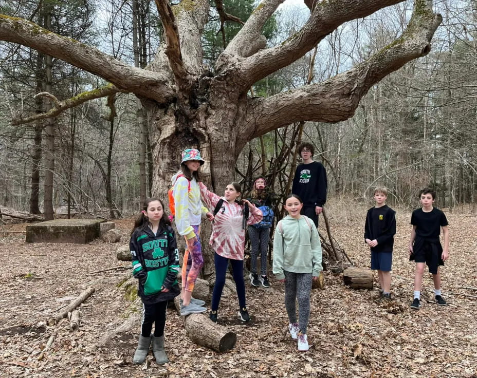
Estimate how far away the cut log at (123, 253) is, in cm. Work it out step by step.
Opposite edges: (125, 245), (125, 261)
Physical size ≈ 29.9 cm
Size in the image = 261 − 245 = 16 px
Focal length ≈ 320 px
Depth = focal length × physical size ÷ size in the image = 320 × 29.9 ÷ 16 = 598.0 cm
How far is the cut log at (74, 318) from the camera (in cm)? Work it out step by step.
Opposite edges: (73, 310), (75, 329)
Physical size ≈ 20.6 cm
Size in the image = √((75 − 73)² + (329 − 310)²) = 19 px
Depth = focal length × physical size ÷ size in the image = 320 × 20.6 ÷ 19 = 346.9 cm
